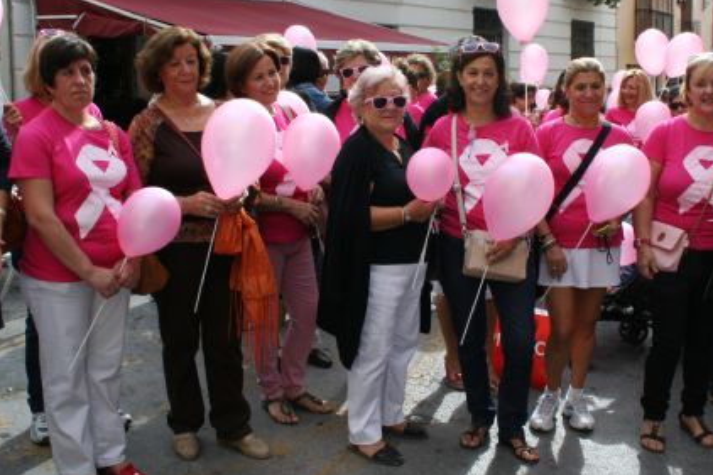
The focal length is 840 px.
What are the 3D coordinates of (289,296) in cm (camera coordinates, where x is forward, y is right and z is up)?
(419, -32, -29)

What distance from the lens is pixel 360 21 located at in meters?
13.3

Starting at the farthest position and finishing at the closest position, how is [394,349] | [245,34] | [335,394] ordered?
[245,34] > [335,394] > [394,349]

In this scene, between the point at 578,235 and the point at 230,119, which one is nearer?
the point at 230,119

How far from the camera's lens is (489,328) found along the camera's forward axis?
4.44 meters

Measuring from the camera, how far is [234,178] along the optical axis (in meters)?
3.24

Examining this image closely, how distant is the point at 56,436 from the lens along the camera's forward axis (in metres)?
3.29

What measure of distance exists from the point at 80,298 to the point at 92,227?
0.89ft

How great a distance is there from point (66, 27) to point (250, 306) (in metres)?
6.64

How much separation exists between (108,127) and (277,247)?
1.10 m

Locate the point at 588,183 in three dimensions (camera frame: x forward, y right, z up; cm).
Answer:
(359, 100, 23)

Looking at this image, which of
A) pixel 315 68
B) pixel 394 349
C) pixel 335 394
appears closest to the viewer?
pixel 394 349

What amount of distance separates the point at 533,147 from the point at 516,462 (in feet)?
4.46

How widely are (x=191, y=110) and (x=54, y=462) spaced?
1.48 meters

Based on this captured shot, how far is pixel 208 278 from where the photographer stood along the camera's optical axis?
3595mm

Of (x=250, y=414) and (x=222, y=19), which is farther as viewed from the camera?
(x=222, y=19)

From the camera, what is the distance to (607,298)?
17.0 feet

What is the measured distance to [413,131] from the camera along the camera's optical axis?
12.9 ft

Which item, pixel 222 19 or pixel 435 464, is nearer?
pixel 435 464

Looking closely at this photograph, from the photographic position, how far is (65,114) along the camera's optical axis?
10.1 feet

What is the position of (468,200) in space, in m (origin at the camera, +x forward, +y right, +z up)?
(3.57, 0.48, 0.16)

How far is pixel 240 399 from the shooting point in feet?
12.3

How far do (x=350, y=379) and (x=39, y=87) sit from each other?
5.70 feet
